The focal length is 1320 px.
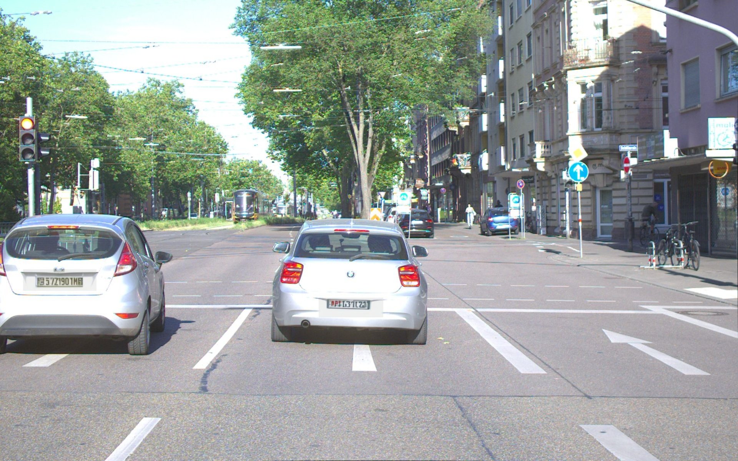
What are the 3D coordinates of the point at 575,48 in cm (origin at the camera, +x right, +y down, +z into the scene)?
(999, -839, 6288)

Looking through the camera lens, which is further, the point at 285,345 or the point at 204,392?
the point at 285,345

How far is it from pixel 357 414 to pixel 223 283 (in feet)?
53.0

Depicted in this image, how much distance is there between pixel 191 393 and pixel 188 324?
638cm

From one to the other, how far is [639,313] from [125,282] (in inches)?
382

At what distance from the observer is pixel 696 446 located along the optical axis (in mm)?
8854

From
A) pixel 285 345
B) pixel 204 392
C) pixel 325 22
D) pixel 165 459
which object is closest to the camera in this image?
pixel 165 459

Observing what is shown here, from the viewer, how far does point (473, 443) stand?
880 cm

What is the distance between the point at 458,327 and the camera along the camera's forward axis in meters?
17.5

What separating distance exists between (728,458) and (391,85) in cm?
6885

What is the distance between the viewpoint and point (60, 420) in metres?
9.33

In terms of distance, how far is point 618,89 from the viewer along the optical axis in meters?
57.9

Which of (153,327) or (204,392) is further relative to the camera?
(153,327)

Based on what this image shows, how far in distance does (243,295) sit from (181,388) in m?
11.3

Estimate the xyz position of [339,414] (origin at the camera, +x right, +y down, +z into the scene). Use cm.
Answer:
(-21, 141, 993)

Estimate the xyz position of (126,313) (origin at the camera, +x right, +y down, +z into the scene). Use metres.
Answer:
(-2.37, 0.86, 12.97)

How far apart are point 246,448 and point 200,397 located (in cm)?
225

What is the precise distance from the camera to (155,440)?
28.2 feet

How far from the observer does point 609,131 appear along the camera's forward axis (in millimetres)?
58142

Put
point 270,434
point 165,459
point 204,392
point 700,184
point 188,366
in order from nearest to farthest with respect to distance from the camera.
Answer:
point 165,459
point 270,434
point 204,392
point 188,366
point 700,184

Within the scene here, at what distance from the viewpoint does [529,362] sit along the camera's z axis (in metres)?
13.7

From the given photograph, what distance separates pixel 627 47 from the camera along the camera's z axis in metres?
58.3

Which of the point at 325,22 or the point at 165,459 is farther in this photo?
the point at 325,22
